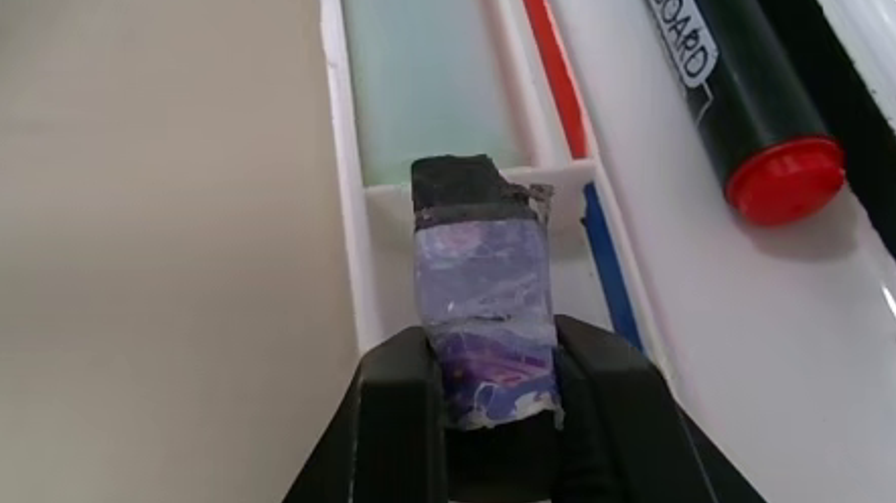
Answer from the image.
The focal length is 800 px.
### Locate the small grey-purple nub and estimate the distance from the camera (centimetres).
<479, 284>, 9 cm

